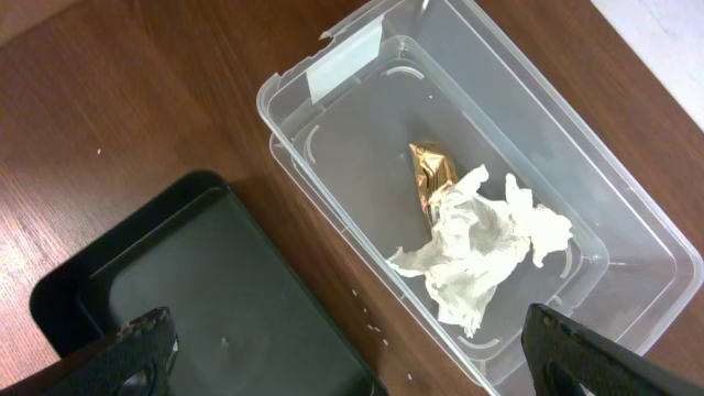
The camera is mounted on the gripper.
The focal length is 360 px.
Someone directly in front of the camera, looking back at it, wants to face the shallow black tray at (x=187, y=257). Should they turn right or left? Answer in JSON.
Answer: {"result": "right"}
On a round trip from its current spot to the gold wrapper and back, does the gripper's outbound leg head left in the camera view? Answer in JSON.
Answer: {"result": "no"}
